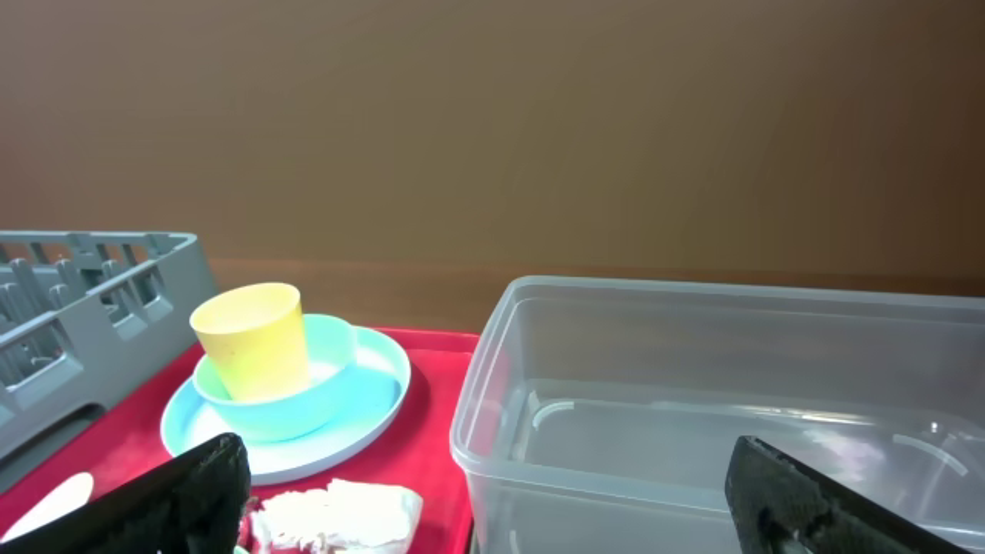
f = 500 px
Out of the yellow cup located at (248, 323) and the red tray located at (117, 448), which is closer to the end effector?
Pretty sure it's the yellow cup.
Is the target, the bowl located at (282, 417), left or right of where the fingers are?
From what I can see, left.
how far in front of the tool tip is the bowl located at (282, 417), along the approach
Estimated 19.8 centimeters.
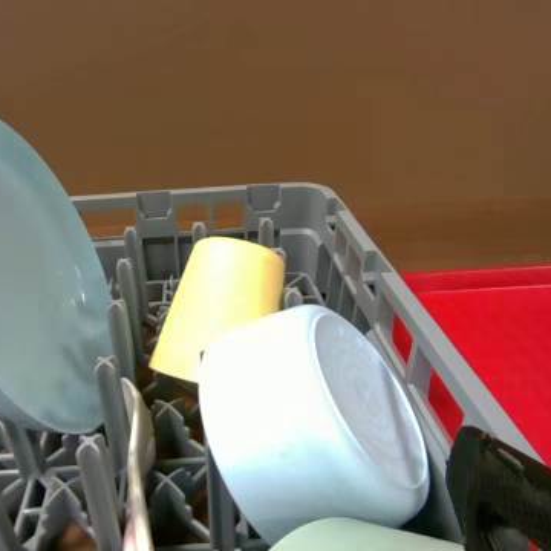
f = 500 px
Is the target, the yellow cup located at (231, 283), left or right of where the fingers are?
From what I can see, right.
how far in front of the tool tip is the yellow cup located at (231, 283), along the approach
Estimated 17.9 centimeters.
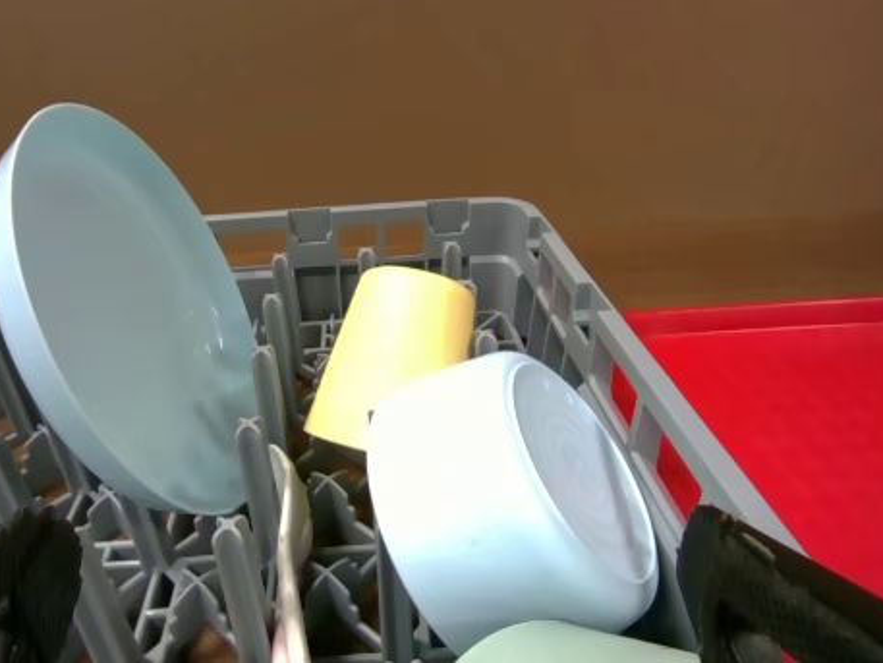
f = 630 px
Is the target, the red tray located at (839, 389), left or right of where the fingers are?
From what I can see, right.
how far in front of the tool tip is the red tray located at (839, 389), along the approach
Estimated 25.6 centimeters.
